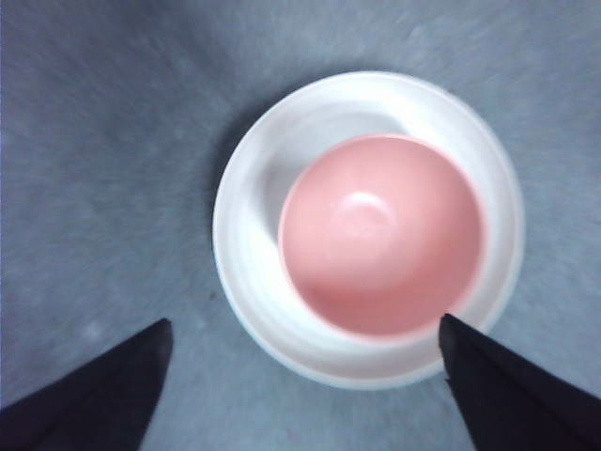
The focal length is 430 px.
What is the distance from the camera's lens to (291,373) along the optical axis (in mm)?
297

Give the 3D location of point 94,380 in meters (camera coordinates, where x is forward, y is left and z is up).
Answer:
(0.087, 0.043, -0.031)

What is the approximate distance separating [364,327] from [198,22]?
225 millimetres

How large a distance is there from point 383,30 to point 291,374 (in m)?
0.247

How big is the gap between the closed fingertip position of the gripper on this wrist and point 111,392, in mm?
54

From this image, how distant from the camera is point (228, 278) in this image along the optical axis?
27.0cm

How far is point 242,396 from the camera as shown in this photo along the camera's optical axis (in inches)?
11.54

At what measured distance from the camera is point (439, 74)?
30.2cm

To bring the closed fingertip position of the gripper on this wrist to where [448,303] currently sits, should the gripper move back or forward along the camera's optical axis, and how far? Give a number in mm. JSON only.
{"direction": "forward", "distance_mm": 133}

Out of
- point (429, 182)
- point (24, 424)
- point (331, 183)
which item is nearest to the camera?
point (24, 424)

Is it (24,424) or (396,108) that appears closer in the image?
(24,424)

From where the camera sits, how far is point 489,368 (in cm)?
9.2

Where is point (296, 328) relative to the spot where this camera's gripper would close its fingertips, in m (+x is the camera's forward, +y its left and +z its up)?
(0.165, 0.009, -0.039)

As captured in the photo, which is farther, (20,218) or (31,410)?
(20,218)

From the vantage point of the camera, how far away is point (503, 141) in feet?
1.013

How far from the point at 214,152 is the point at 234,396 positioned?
0.167m

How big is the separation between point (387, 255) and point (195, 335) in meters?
0.142

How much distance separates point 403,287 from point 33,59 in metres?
0.282

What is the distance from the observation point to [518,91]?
1.011 feet

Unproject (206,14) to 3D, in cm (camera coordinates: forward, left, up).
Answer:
(28.5, 6.7, 14.1)

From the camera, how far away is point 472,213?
0.257 metres

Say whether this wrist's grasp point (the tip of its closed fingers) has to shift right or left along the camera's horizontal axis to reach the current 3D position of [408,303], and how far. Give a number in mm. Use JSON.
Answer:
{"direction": "right", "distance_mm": 62}

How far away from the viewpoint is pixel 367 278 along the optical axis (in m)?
0.287

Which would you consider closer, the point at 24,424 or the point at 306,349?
the point at 24,424

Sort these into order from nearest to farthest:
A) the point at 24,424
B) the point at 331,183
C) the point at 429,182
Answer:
the point at 24,424
the point at 429,182
the point at 331,183

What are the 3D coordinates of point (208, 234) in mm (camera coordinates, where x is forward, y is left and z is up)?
(290, 68, -6)

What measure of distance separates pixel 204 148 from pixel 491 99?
20.6 centimetres
